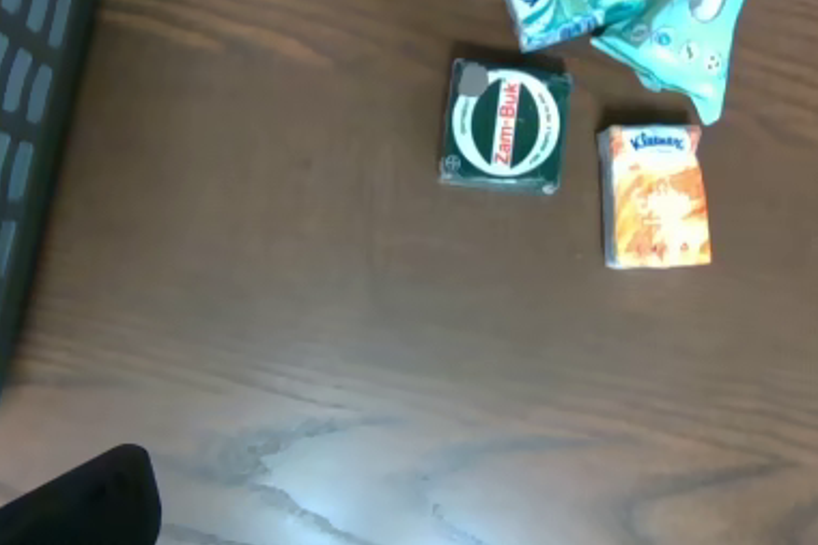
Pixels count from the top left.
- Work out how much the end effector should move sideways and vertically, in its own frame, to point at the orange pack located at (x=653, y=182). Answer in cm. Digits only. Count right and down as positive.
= [8, 6]
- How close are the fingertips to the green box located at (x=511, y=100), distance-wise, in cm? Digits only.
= 29
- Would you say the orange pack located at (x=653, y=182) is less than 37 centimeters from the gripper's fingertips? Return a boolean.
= true
